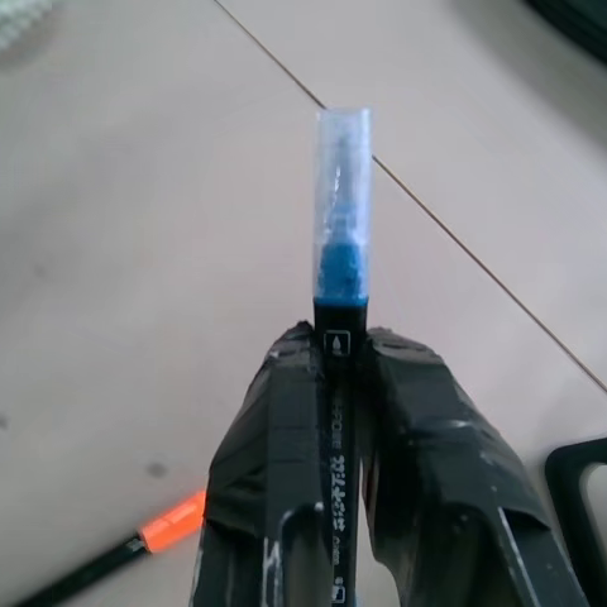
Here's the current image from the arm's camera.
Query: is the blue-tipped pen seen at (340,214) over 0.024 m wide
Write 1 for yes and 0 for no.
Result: 0
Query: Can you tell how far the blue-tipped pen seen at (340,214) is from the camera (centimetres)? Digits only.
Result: 9.1
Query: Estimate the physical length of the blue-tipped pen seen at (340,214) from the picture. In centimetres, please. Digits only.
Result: 3.7
